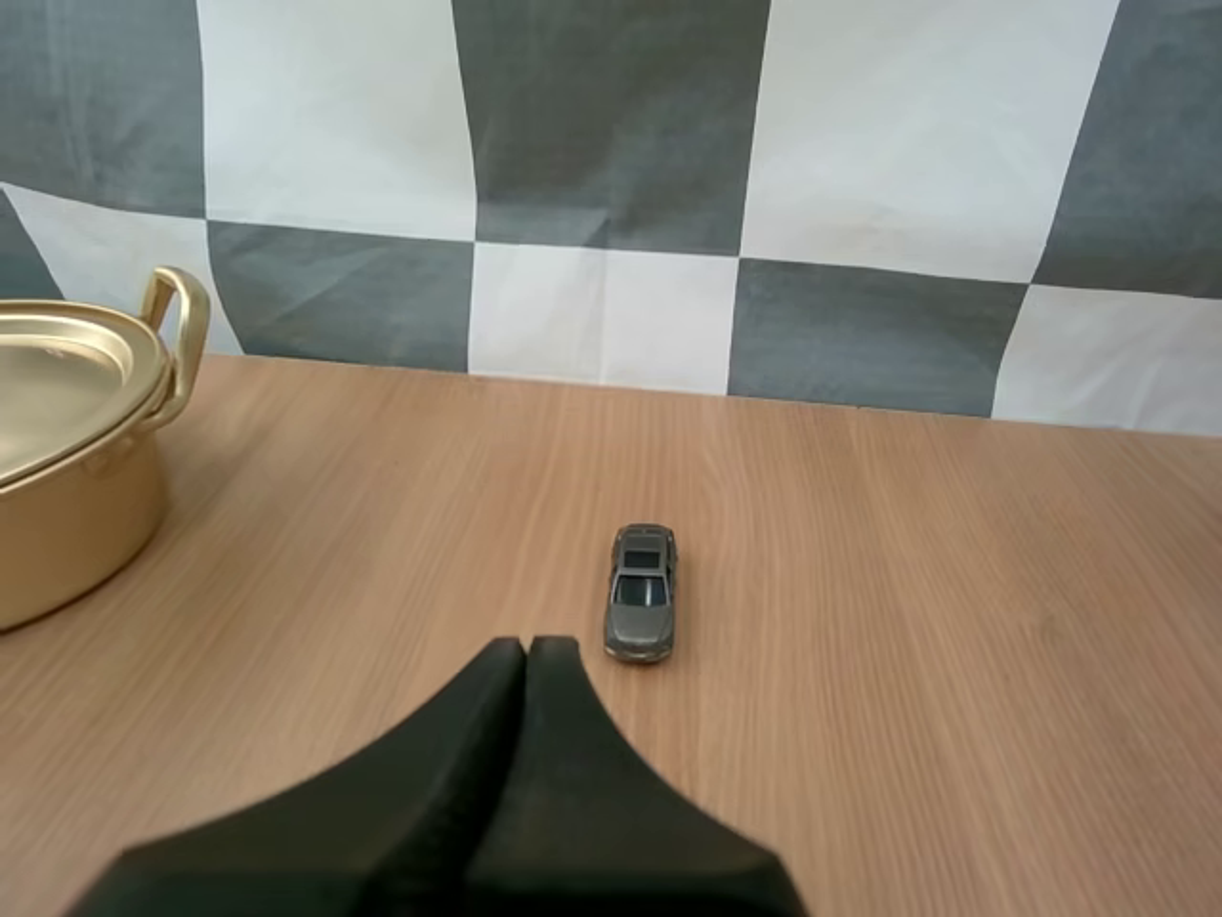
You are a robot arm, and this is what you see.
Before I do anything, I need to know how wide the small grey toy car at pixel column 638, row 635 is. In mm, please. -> Best guess: 25 mm.
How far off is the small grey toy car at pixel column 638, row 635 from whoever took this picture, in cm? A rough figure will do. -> 27 cm or so.
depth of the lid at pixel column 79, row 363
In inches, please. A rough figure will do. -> 12 in or so.
